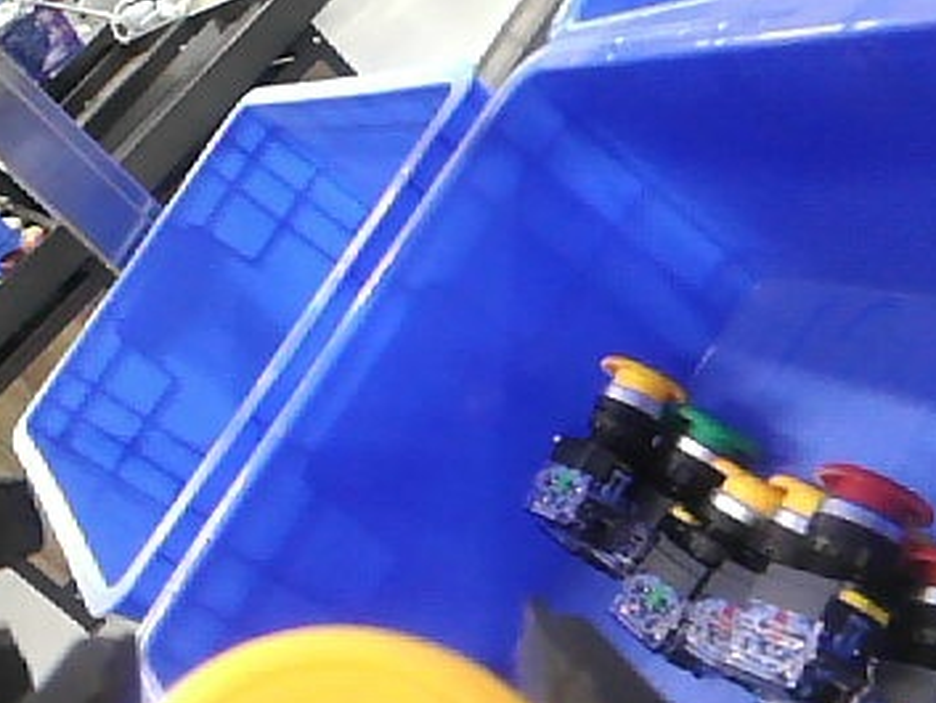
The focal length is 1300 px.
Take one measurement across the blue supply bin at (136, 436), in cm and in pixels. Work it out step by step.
Physical span ≈ 31.8 cm
Edge pixels: (64, 544), (375, 83)
Span in pixels = √((375 - 64)² + (544 - 83)²) = 556 px
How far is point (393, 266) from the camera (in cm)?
56.1
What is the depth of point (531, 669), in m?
0.107
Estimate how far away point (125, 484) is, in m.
1.010
